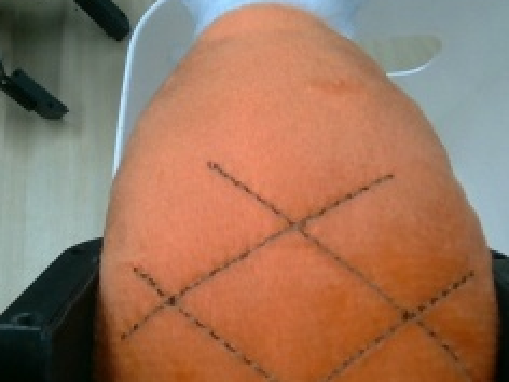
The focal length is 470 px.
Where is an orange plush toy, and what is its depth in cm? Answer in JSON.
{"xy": [298, 318], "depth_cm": 6.5}
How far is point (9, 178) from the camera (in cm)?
31.4
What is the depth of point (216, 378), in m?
0.065
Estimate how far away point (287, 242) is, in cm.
6.7
